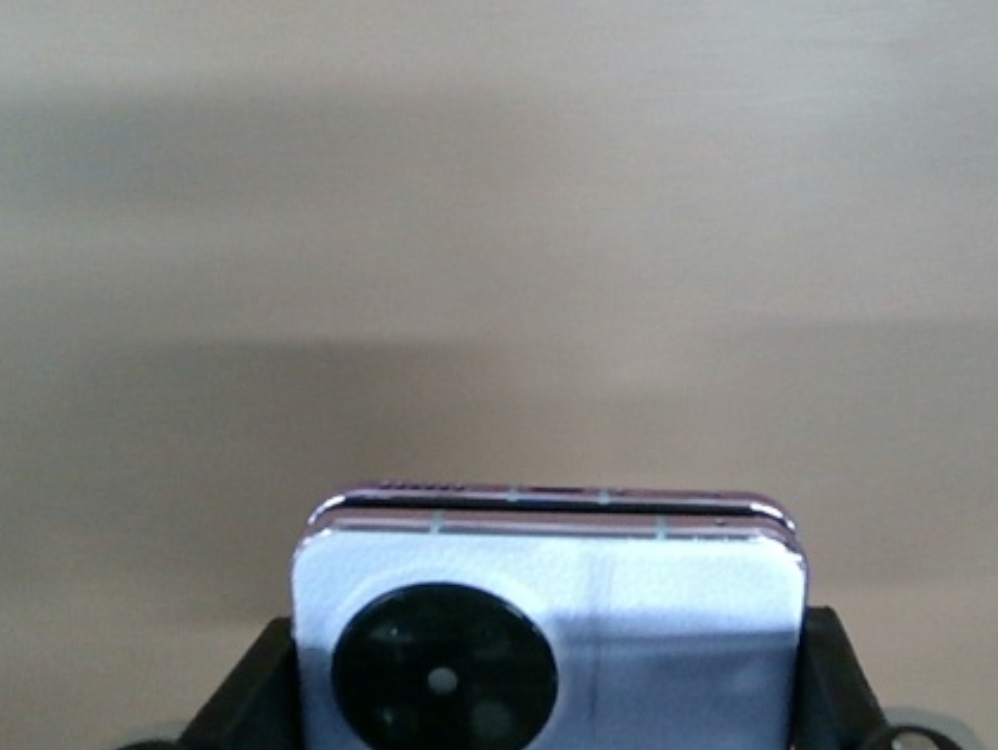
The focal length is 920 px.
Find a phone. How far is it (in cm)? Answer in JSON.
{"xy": [547, 673], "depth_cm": 13.3}
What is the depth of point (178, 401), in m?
0.268
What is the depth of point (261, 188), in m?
0.256
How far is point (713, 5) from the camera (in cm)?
25.6
